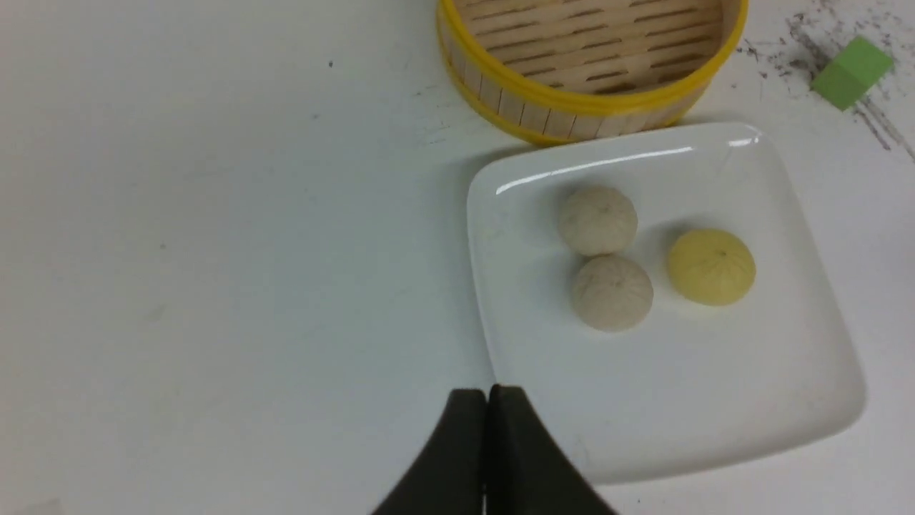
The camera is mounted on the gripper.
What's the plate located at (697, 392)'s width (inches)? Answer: About 9.4 in
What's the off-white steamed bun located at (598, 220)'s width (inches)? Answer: About 2.0 in
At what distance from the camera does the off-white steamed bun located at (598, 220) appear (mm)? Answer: About 422 mm
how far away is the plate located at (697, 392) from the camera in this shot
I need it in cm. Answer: About 43.1 cm
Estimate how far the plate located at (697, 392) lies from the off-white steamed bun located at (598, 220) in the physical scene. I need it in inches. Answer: About 5.2 in
